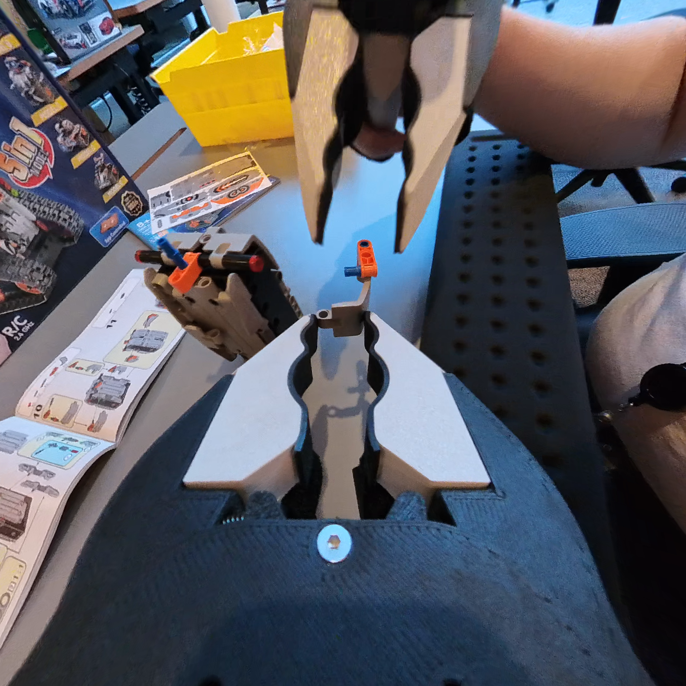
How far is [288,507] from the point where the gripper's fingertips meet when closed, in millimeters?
127

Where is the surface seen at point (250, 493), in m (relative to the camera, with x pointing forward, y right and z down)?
(0.064, -0.021, 0.033)

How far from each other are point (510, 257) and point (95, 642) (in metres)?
0.274

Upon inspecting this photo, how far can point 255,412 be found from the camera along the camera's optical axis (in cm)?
8.1

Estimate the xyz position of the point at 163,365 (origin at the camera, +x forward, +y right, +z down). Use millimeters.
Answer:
(262, -163, 21)

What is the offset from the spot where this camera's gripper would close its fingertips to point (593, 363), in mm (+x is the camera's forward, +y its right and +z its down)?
(110, 229, 33)

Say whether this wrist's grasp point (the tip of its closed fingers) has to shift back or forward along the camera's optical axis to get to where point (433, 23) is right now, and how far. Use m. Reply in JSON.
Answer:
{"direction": "back", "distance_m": 0.024}

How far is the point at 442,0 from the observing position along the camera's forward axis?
13.0 cm

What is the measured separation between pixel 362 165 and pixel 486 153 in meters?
0.148

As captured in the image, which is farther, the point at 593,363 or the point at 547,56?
the point at 593,363

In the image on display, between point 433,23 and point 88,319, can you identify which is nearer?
point 433,23

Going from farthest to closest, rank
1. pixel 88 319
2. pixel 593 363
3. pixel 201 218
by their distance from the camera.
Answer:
pixel 201 218
pixel 88 319
pixel 593 363

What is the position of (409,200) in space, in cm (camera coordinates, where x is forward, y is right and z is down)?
(13.0, 3.0, -6.4)

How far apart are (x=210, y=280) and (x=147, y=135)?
66.7 centimetres

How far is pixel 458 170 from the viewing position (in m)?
0.300

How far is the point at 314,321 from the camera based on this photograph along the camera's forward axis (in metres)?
0.132

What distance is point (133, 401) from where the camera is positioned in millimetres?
236

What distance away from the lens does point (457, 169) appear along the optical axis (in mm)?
302

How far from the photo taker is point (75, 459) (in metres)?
0.210

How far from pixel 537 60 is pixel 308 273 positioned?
24.1 centimetres

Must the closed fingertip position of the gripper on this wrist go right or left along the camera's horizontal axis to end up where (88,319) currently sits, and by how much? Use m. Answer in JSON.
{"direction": "left", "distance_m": 0.278}

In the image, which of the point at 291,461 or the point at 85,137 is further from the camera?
the point at 85,137

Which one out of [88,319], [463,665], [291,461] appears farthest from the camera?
[88,319]

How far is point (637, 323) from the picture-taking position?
0.754 feet

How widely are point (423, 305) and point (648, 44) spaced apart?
0.811 ft

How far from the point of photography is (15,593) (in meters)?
0.179

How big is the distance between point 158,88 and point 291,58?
3817 mm
